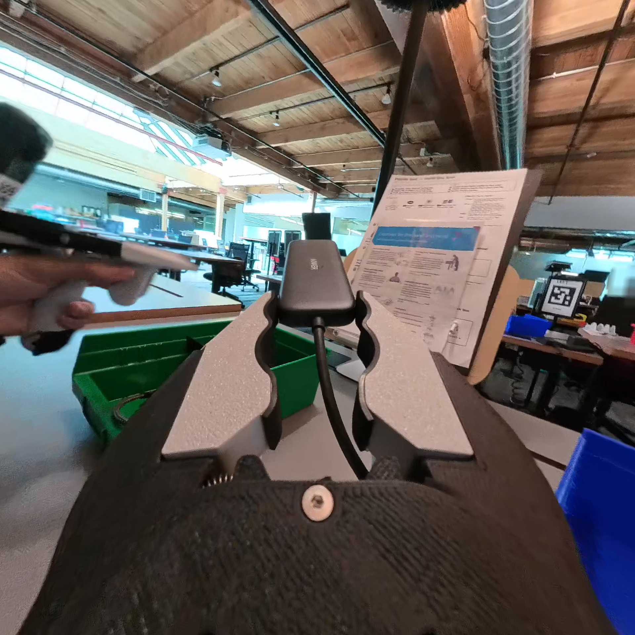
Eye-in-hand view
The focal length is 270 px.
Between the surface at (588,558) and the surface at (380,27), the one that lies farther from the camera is the surface at (380,27).
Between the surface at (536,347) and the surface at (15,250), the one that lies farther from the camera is the surface at (536,347).
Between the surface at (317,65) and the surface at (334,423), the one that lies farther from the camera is the surface at (317,65).
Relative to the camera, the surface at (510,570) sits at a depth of 4.2 centimeters.
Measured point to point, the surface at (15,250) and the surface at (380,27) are 413.7 centimeters apart.
